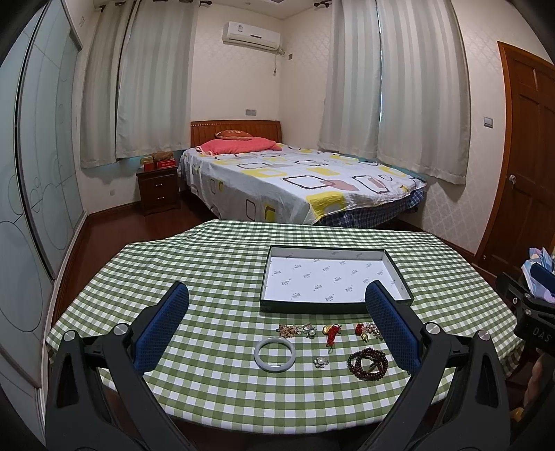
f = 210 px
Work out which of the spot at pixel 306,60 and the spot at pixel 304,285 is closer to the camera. the spot at pixel 304,285
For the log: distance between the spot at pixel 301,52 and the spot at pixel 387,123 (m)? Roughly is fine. about 1.7 metres
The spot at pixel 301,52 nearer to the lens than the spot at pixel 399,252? no
